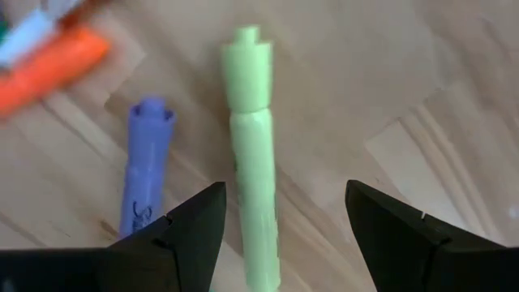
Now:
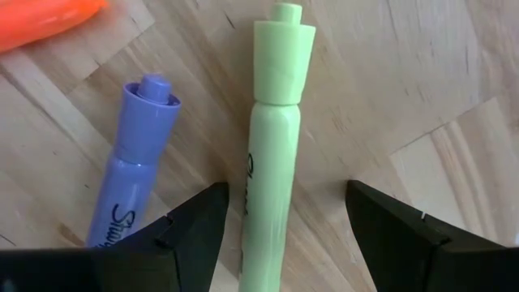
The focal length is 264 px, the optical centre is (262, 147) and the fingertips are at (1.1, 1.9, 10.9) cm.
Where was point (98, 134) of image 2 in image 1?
[118, 147]
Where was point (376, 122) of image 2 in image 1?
[344, 114]
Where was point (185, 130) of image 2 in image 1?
[184, 136]
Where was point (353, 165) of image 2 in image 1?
[331, 154]
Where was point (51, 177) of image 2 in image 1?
[89, 182]
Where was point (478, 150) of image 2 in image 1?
[450, 130]
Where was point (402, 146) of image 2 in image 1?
[375, 134]
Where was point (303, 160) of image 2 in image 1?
[284, 152]
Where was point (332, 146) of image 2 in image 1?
[308, 139]
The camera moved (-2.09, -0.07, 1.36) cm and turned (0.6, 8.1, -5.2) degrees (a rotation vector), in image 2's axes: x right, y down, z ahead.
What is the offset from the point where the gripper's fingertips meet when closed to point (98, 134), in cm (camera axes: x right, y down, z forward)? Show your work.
Match in image 1: (118, 147)
Lens distortion: small
Without the rotation = (118, 147) rotated by (-0.6, -8.1, 5.2) degrees = (66, 134)
Disparity in x = 66 − 98 = -32 px
Pixels from centre = 66 − 262 = -196 px
Depth = (focal length × move right − pixels from centre × move ahead) / disparity = (264 × (-2.09) − (-196) × 1.36) / (-32) = (-551.76 − (-266.56)) / (-32) = -285.2 / (-32) = 8.9 cm
Right of the camera = (x − centre x) × depth / focal length = (98 − 262) × 8.9 / 264 = -5.5 cm
Down from the camera = (y − centre y) × depth / focal length = (134 − 147) × 8.9 / 264 = -0.4 cm
Offset = (right, down, depth) − fingertips = (-5.5, -0.4, 8.9) − (1.1, 1.9, 10.9) = (-6.6, -2.3, -2.0) cm
Between the fingers? no
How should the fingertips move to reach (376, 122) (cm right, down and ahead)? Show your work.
Match in image 1: (344, 114)
Lens distortion: small
Without the rotation = (344, 114) rotated by (-0.6, -8.1, 5.2) degrees = (307, 124)
Disparity in x = 307 − 376 = -69 px
Pixels from centre = 307 − 262 = 45 px
Depth = (focal length × move right − pixels from centre × move ahead) / disparity = (264 × (-2.09) − 45 × 1.36) / (-69) = (-551.76 − 61.2) / (-69) = -612.96 / (-69) = 8.9 cm
Right of the camera = (x − centre x) × depth / focal length = (376 − 262) × 8.9 / 264 = 3.8 cm
Down from the camera = (y − centre y) × depth / focal length = (122 − 147) × 8.9 / 264 = -0.8 cm
Offset = (right, down, depth) − fingertips = (3.8, -0.8, 8.9) − (1.1, 1.9, 10.9) = (2.7, -2.7, -2.0) cm
Between the fingers? no
